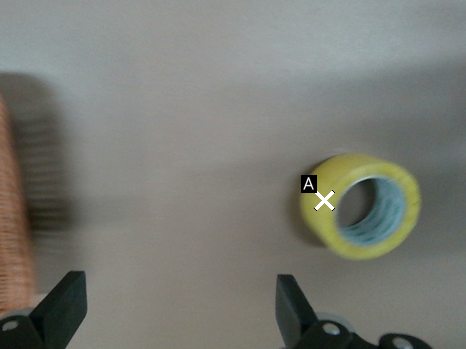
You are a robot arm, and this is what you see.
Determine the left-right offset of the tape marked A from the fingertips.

right by 13.5 centimetres

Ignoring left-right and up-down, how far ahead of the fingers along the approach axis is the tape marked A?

about 16.6 centimetres

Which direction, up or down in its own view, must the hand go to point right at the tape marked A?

up

